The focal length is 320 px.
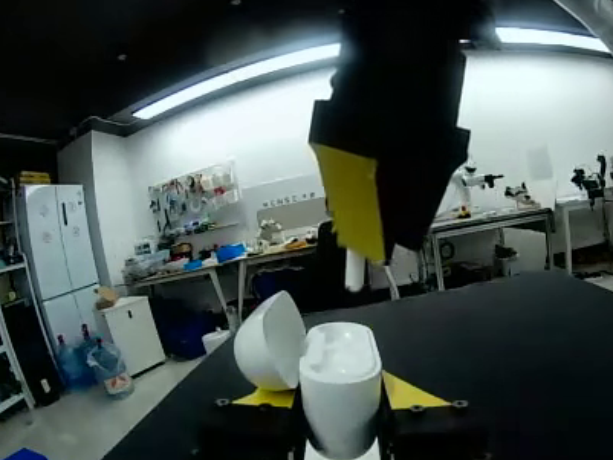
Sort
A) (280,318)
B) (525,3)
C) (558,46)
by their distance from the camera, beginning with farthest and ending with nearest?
1. (558,46)
2. (525,3)
3. (280,318)

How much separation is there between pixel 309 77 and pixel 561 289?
127.18 inches

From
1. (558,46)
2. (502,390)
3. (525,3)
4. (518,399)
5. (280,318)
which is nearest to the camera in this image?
(280,318)

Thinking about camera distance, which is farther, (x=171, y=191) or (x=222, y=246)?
(x=171, y=191)

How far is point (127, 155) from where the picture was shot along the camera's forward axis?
3609 mm

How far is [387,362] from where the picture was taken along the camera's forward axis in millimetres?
368

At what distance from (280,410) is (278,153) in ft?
10.625

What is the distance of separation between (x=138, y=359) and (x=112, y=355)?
1.293ft

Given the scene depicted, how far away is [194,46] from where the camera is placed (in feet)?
9.261

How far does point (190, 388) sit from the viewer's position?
0.400 m

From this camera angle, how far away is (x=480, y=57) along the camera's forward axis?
2602 millimetres

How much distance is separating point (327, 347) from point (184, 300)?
344.7 cm

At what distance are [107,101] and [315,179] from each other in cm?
267.1

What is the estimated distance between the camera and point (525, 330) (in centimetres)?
33.7

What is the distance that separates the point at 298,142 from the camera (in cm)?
315.6

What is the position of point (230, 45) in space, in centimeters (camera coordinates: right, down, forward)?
(-80.6, -183.9, 277.9)

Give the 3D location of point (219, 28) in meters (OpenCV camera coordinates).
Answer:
(-0.934, -2.034, 2.719)

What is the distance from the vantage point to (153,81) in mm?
2952

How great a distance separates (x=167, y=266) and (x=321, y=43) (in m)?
2.567

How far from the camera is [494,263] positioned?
8.415 ft

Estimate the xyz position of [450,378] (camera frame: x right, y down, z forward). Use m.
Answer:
(0.150, 0.158, 0.293)

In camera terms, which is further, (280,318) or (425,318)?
(425,318)
